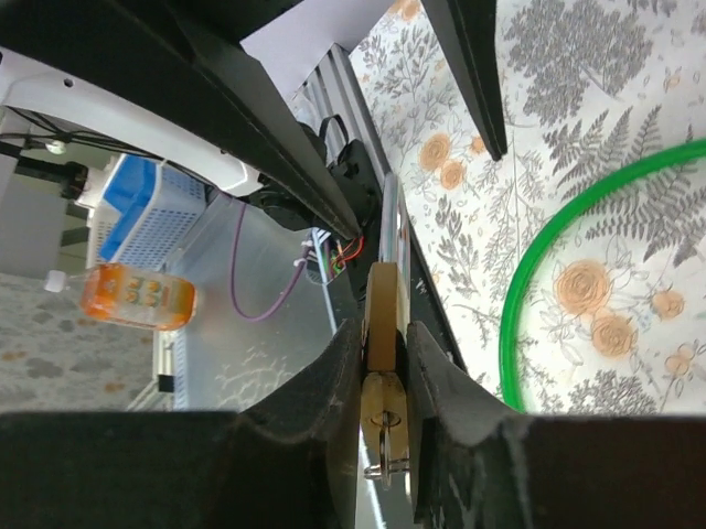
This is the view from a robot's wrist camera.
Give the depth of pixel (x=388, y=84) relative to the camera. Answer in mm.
572 millimetres
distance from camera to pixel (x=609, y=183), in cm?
32.8 centimetres
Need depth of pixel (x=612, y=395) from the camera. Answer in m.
0.298 metres
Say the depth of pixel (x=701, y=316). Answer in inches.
10.7 inches
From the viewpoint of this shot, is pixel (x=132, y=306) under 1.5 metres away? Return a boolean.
True
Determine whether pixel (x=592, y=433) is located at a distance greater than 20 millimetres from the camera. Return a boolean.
True
